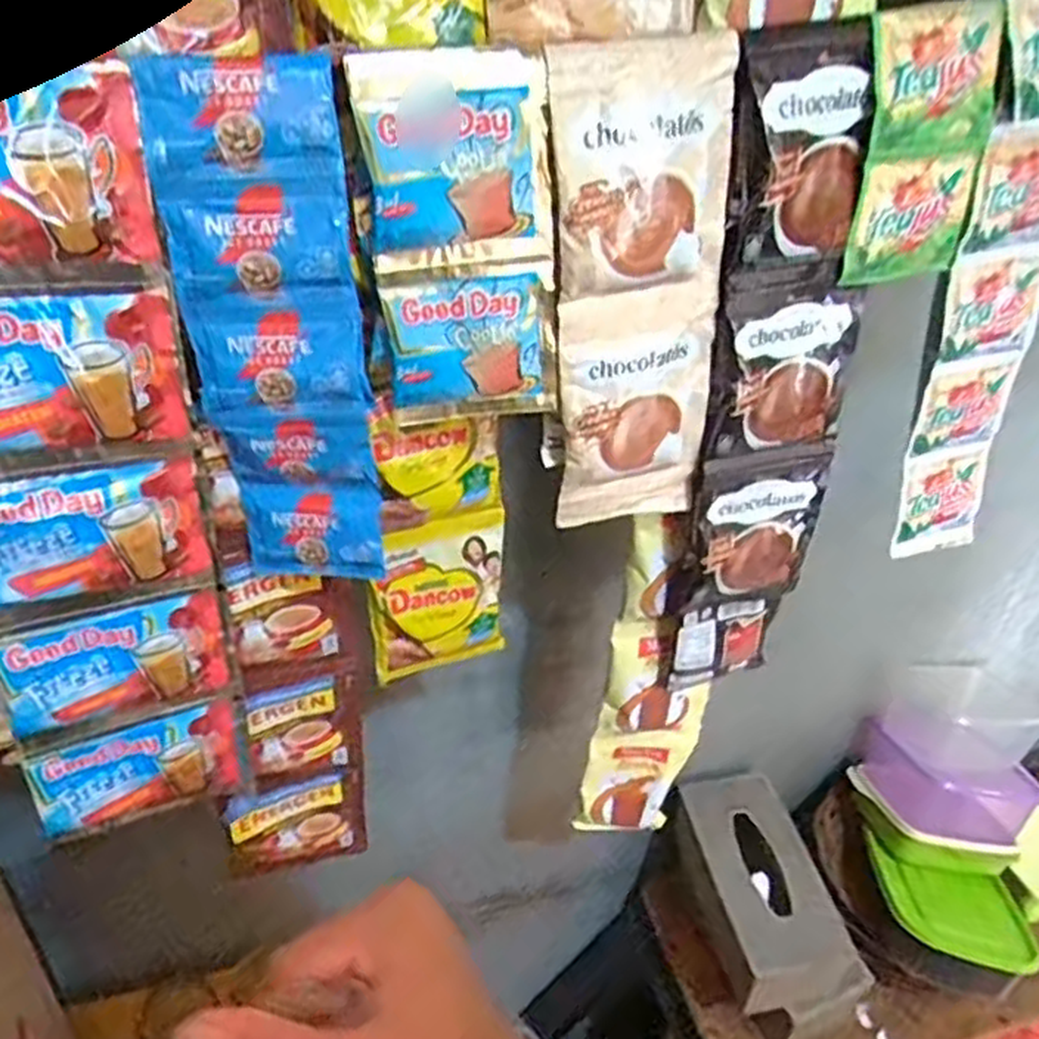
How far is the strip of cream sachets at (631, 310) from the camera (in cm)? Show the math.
Edge pixels: (640, 38), (652, 511)
Actual size ≈ 25.6 cm
Size in pixels = √((652 − 640)² + (511 − 38)²) = 473 px
Focal length ≈ 820 px
Depth = focal length × actual size / size in pixels = 820 × 25.6 / 473 = 44.4 cm
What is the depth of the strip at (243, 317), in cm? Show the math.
Edge pixels: (229, 60), (300, 573)
Actual size ≈ 25.1 cm
Size in pixels = √((300 − 229)² + (573 − 60)²) = 518 px
Depth = focal length × actual size / size in pixels = 820 × 25.1 / 518 = 39.7 cm
